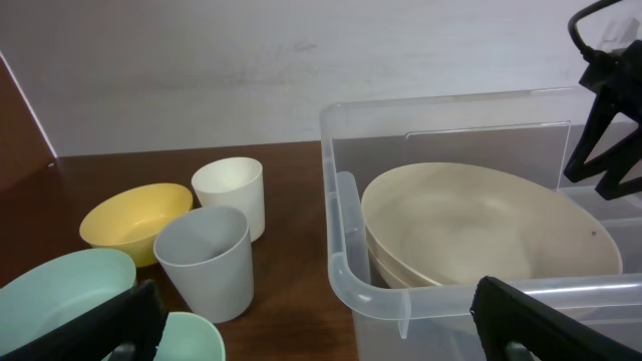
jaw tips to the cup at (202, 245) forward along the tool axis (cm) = 17.2
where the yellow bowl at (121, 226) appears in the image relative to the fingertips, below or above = above
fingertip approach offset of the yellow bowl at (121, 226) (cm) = 26.1
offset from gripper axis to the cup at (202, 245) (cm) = left by 11.0, down by 11.2
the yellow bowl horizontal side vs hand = left
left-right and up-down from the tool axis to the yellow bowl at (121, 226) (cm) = left by 24.7, down by 15.2
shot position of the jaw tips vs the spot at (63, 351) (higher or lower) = higher
